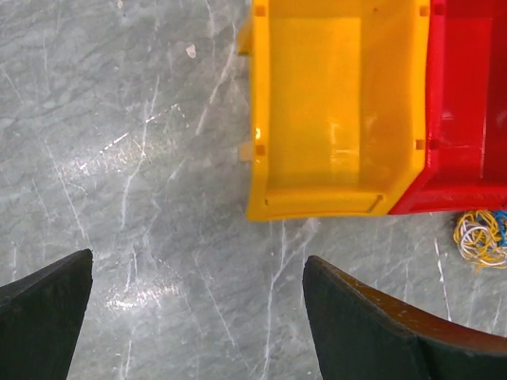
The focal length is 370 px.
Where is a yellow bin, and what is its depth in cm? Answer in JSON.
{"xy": [338, 52], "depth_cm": 32.0}
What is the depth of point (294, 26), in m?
0.315
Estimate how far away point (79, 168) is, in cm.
31.6
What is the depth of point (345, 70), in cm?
32.2
